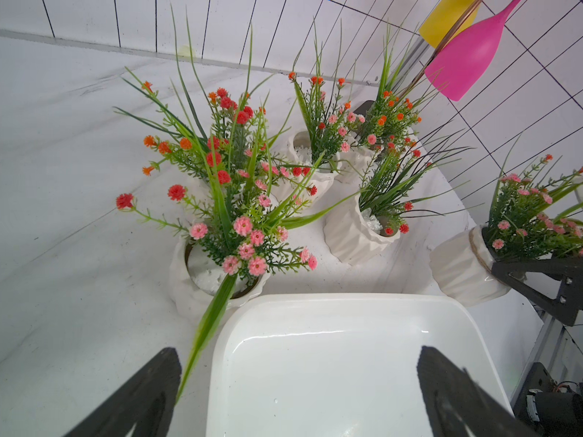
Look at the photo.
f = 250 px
Prompt: How far must the end effector move forward until its tips are level with the twine-necked pot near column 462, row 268?
Response: about 20.1 centimetres

Prompt: Gripper needs to go left or right to reach the twine-necked pot?
Response: right

